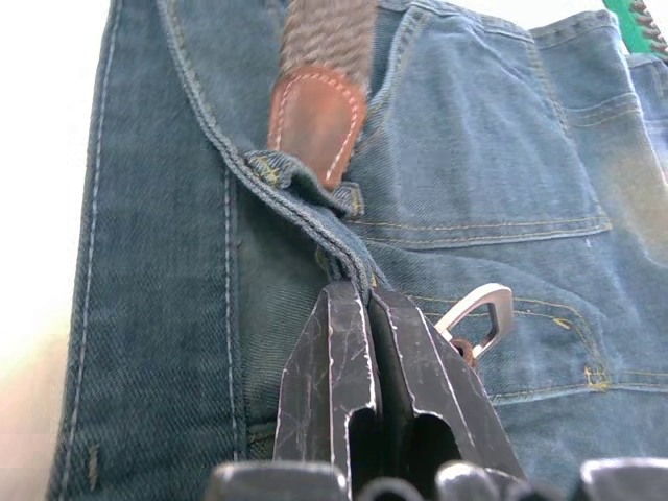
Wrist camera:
Q1. Which is the more faraway one, the spot at pixel (70, 424) or the spot at pixel (394, 64)?
A1. the spot at pixel (394, 64)

Q2. Say how much deeper the spot at pixel (595, 146) sits than the spot at pixel (56, 277). [millimetres]
A2. 157 millimeters

Q3. Which one is more in the foreground, the spot at pixel (154, 297) or the spot at pixel (577, 420)?
A3. the spot at pixel (154, 297)

Q4. Between the spot at pixel (69, 77) and the spot at pixel (70, 424), what's the distance (millimetres)?
A4. 102 millimeters

Q5. For the log: distance between the spot at pixel (56, 277) and the spot at pixel (394, 64) (millimetres)?
A5. 164 millimeters

Q6. The spot at pixel (595, 146) is how far from the spot at pixel (154, 297) (millimetres)?
A6. 279 millimeters

Q7. What's the distance from my viewpoint to the spot at pixel (69, 77) (millimetres)?
A7. 127 millimeters

